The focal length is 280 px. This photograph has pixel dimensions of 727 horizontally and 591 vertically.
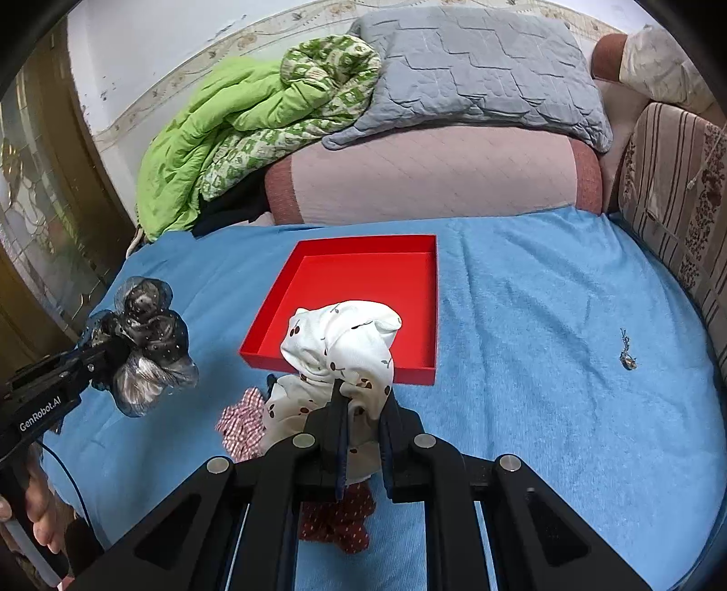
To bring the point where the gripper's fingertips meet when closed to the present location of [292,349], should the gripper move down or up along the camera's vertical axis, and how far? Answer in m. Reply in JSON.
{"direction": "up", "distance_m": 0.021}

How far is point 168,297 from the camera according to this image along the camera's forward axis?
0.551ft

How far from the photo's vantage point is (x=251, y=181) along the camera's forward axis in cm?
59.7

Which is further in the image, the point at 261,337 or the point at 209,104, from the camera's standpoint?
the point at 209,104

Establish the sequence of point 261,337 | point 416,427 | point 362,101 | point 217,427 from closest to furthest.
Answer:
point 416,427, point 217,427, point 261,337, point 362,101

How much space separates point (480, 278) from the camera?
37.6 centimetres

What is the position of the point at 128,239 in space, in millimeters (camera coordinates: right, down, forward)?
(-1034, -334, 908)

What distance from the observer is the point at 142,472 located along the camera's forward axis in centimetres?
24.3

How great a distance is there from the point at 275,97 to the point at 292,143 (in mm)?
133

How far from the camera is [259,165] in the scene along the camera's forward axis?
0.55 m

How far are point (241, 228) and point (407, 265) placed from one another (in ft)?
1.42

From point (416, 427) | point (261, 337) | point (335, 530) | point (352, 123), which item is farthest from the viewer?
point (352, 123)

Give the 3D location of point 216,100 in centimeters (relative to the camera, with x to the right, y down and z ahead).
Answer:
(-34.6, -51.9, 46.5)

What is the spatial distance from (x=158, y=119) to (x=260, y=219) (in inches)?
27.50

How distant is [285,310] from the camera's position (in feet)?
1.33

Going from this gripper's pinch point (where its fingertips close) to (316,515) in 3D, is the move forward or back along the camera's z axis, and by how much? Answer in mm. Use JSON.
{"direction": "forward", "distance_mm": 53}

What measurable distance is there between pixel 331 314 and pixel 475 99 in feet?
1.79

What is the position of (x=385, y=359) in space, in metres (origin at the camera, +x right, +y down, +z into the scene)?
(0.010, 0.018, 0.106)

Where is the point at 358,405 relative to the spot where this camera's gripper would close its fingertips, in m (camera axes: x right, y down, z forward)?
(-0.001, -0.002, -0.030)

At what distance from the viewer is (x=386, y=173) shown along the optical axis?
50.7 cm

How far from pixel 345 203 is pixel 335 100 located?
22.9 centimetres

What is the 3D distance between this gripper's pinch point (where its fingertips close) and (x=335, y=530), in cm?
14.7

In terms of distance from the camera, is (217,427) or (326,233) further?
(326,233)

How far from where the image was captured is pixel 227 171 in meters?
0.56

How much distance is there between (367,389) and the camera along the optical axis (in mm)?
100

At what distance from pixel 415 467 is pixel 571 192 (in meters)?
0.65

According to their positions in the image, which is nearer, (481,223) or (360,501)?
(360,501)
